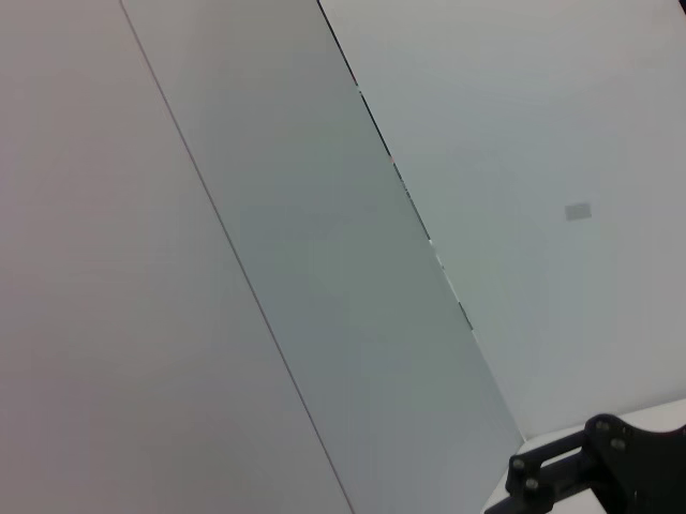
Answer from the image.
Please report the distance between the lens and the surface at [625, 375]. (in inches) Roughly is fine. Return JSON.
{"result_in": 35}
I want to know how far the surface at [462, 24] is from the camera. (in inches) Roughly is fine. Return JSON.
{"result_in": 35}
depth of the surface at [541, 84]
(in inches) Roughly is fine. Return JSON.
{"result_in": 34}
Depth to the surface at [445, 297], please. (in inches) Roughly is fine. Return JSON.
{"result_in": 37}
